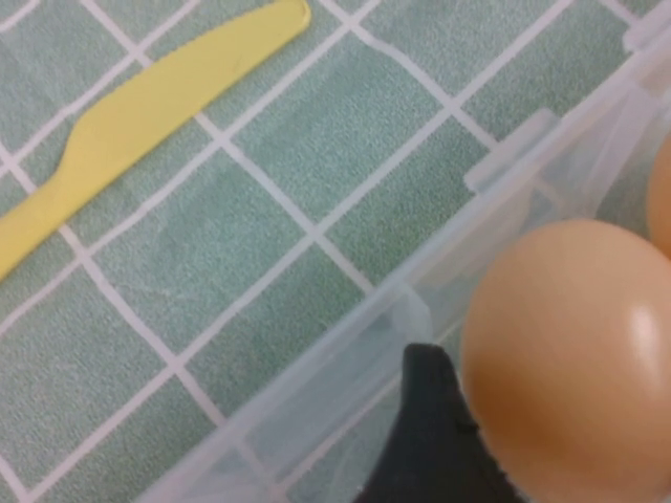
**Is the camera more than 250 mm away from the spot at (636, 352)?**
no

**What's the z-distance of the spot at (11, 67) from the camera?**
21.8 cm

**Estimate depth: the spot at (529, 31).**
18.5 cm

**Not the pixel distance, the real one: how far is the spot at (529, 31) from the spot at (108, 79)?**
13.2 cm

